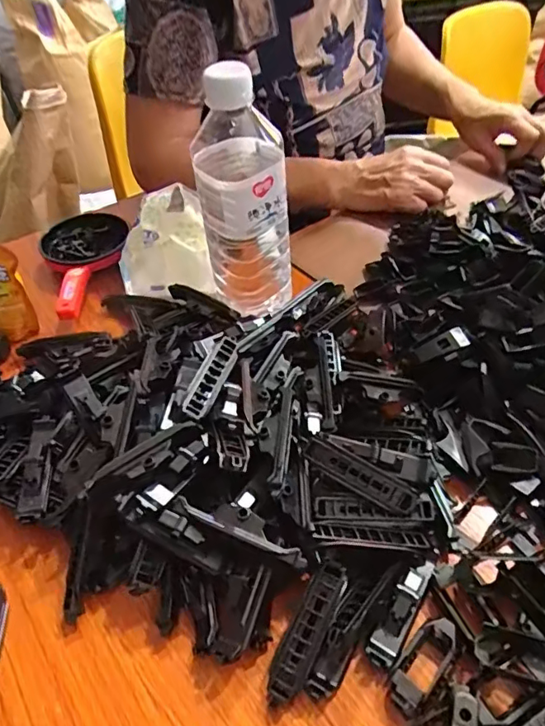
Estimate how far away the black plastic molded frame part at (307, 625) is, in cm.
28.8
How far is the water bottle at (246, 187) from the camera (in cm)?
40.5
